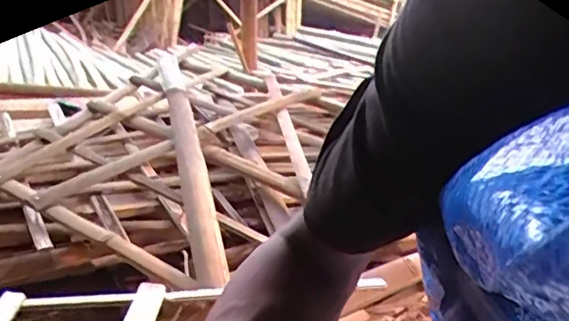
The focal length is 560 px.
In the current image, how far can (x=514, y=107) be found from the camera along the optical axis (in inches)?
11.97

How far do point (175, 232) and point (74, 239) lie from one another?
134 mm

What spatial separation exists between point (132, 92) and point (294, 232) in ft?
2.385

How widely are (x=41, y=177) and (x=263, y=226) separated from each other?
1.081 ft

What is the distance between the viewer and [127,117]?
91.4 centimetres

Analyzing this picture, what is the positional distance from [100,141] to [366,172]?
2.198 feet

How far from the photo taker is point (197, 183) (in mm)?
735

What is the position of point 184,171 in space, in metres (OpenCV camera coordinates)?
(-0.135, 0.015, 0.759)

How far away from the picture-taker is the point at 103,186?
2.555 feet

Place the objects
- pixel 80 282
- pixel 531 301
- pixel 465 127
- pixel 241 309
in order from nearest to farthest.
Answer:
pixel 531 301 < pixel 465 127 < pixel 241 309 < pixel 80 282

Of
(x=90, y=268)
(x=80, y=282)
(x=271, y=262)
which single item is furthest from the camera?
(x=80, y=282)

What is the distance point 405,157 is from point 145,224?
0.555 meters

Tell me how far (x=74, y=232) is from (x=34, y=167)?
0.131 metres

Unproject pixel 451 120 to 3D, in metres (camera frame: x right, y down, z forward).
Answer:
(0.089, -0.021, 0.301)

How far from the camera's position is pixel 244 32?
4.712 ft

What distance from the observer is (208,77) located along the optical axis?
3.766 ft

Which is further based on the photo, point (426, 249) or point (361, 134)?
point (426, 249)

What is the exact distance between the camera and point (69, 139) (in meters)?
0.825

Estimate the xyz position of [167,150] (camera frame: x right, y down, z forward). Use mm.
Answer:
(-168, -15, 810)

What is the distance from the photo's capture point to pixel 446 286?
1.177 feet

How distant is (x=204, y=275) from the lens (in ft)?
2.007

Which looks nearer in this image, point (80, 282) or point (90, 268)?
point (90, 268)

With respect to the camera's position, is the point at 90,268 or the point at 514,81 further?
the point at 90,268
